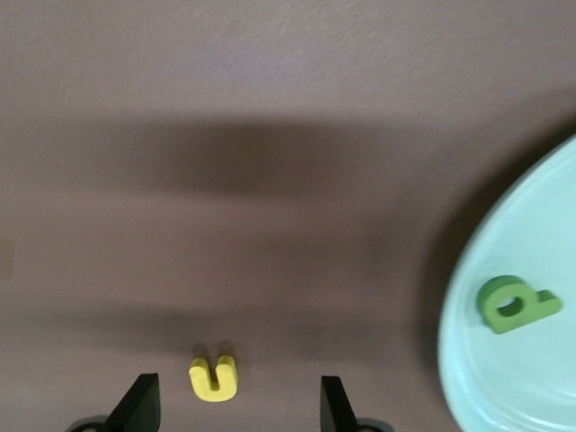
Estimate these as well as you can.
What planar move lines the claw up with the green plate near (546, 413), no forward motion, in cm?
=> Adjust 15.5 cm to the right and 3.0 cm down.
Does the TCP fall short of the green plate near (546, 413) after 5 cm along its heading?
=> no
